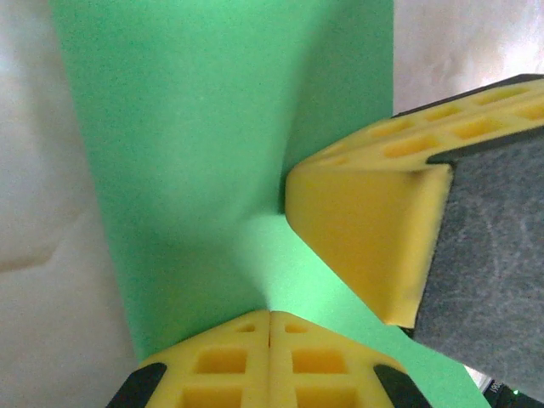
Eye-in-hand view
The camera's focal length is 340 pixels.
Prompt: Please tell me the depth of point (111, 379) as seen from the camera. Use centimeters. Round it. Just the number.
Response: 7

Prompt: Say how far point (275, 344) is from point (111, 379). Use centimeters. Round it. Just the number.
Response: 3

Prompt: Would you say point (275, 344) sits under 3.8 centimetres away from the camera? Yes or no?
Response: No.

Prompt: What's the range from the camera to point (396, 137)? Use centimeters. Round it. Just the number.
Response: 7

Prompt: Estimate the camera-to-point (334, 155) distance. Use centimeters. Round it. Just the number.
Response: 8

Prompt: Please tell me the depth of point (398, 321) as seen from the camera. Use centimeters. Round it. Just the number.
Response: 6

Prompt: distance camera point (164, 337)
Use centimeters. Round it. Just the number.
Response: 7

